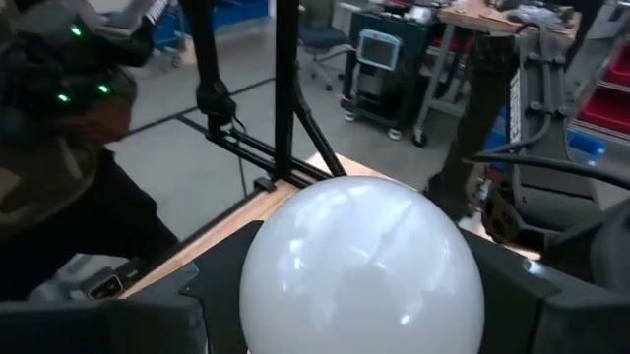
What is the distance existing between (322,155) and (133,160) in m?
1.861

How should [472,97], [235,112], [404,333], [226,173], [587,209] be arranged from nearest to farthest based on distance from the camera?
[404,333]
[587,209]
[472,97]
[235,112]
[226,173]

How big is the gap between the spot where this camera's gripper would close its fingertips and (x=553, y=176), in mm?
248

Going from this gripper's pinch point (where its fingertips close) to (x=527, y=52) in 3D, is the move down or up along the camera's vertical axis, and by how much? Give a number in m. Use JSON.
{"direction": "up", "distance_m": 0.159}

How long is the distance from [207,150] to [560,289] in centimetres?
235.0

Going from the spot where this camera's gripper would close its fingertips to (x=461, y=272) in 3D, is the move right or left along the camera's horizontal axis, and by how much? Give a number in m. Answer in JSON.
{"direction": "right", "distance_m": 0.025}

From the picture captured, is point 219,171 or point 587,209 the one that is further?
point 219,171

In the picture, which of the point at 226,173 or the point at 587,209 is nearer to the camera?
the point at 587,209

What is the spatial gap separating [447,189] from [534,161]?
27.7cm

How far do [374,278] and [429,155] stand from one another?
8.561ft

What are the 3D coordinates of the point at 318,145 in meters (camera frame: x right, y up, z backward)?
(0.004, 0.071, -0.675)

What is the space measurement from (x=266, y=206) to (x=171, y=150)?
1754mm

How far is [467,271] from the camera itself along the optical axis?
0.079 m

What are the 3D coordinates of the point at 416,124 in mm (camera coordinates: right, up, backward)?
(805, 437, -2554)

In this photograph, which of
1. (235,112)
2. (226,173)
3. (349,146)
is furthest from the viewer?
(349,146)

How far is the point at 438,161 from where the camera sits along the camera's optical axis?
246.6 centimetres

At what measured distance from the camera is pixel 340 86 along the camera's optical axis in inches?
133.57

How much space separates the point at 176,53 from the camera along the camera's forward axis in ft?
10.476

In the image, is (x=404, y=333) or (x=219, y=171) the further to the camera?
(x=219, y=171)

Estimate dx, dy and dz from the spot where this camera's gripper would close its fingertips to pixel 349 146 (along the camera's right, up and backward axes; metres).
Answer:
(0.252, 0.276, -2.398)

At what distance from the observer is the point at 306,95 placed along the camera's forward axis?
3.200 metres

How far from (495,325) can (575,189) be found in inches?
9.72

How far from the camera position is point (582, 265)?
16.6cm

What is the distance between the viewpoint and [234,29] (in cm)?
388.0

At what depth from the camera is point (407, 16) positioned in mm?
2206

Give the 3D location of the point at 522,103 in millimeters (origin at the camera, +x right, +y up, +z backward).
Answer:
(211, 77, -324)

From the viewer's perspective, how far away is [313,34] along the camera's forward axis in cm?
317.1
